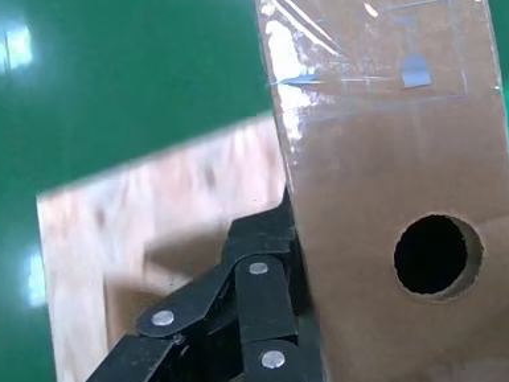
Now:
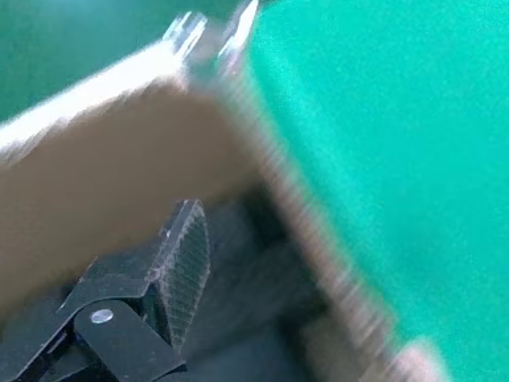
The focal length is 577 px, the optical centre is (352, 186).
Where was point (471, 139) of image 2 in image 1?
out of view
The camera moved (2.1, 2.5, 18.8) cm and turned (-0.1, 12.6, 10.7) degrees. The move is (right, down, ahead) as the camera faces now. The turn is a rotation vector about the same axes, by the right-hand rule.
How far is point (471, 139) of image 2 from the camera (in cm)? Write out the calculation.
Same point in image 1: out of view, so can't triangulate
Depth by eye ~ 41.3 cm
